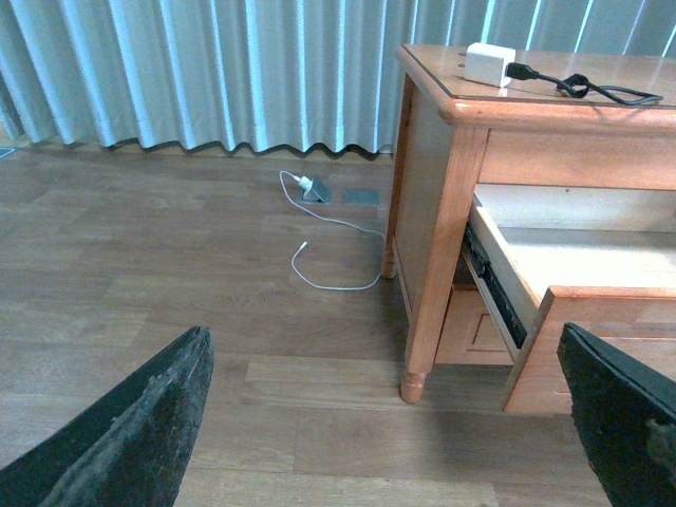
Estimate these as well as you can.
Prompt: Along the viewing direction, how far away is the floor socket @ (315,190) in centimetres?
Response: 139.0 centimetres

Prompt: Okay, point (214,29) versus point (440,354): which one's closer to the camera?
Response: point (440,354)

Prompt: in the picture how much farther away point (167,67) is than point (289,402)
Use centimetres.
Response: 75.5 centimetres

Prompt: Measured from the camera, is point (510,175) farther than point (635,452)? Write 1 for yes and 0 for no.
Response: 1

Prompt: Along the viewing direction, how far away is point (581,152) in centimetres?
Response: 45.1 centimetres

Prompt: Could you tell me how far apart point (214,29) and the floor socket @ (315,190) really are in centimetres?
Response: 64.3 centimetres

